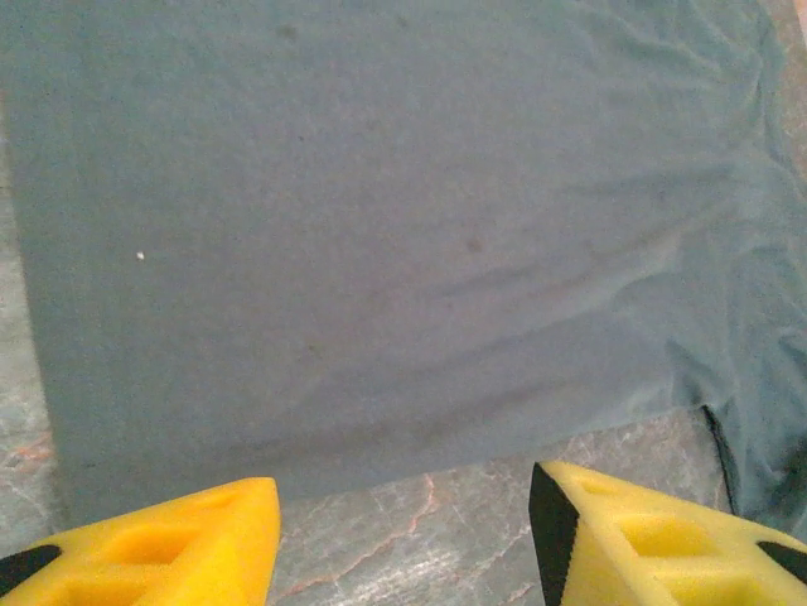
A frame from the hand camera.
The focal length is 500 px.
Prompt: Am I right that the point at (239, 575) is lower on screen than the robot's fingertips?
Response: Yes.

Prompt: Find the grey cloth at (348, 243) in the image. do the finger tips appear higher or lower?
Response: Lower.

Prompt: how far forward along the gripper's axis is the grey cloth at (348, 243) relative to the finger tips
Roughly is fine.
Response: ~16 cm.

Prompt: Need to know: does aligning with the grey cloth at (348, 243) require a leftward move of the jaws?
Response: Yes.

